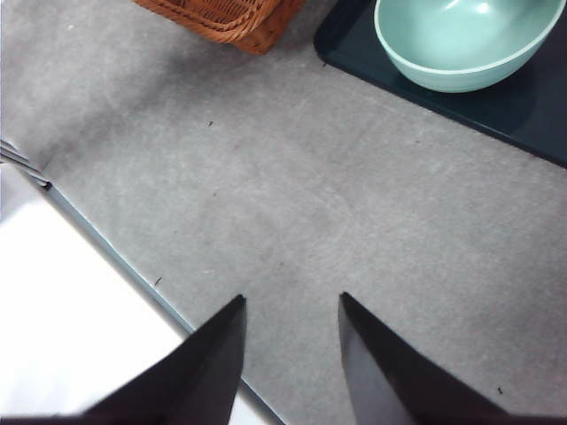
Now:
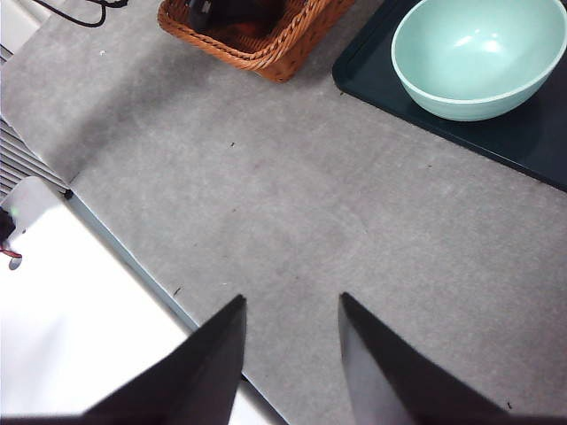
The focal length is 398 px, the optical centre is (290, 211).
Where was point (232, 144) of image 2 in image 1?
[210, 124]
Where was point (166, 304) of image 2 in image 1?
[148, 294]
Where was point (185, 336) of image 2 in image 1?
[168, 326]
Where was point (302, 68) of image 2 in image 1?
[281, 38]
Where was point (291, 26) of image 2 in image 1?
out of view
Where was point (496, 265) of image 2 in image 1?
[487, 245]
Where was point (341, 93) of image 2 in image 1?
[324, 65]
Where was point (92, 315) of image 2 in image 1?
[73, 307]
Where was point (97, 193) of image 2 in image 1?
[72, 179]
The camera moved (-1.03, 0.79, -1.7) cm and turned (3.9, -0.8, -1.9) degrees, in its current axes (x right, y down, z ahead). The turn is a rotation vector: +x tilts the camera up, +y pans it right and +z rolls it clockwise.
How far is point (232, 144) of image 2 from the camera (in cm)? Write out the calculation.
In image 1: (210, 124)
Lens distortion: small
Without the rotation = (210, 124) rotated by (-3.9, 0.8, 1.9) degrees = (219, 150)
Shift in x = 219 - 232 = -13 px
Pixels from centre = 219 - 290 = -71 px
Depth = (focal length * move right - pixels from centre * move ahead) / shift = (398 * (-1.03) - (-71) * (-1.7)) / (-13) = (-409.94 - 120.7) / (-13) = -530.64 / (-13) = 40.8 cm
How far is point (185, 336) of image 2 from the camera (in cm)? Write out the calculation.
In image 1: (168, 326)
Lens distortion: small
Without the rotation = (168, 326) rotated by (-3.9, 0.8, 1.9) degrees = (167, 351)
Shift in x = 167 - 185 = -18 px
Pixels from centre = 167 - 290 = -123 px
Depth = (focal length * move right - pixels from centre * move ahead) / shift = (398 * (-1.03) - (-123) * (-1.7)) / (-18) = (-409.94 - 209.1) / (-18) = -619.04 / (-18) = 34.4 cm
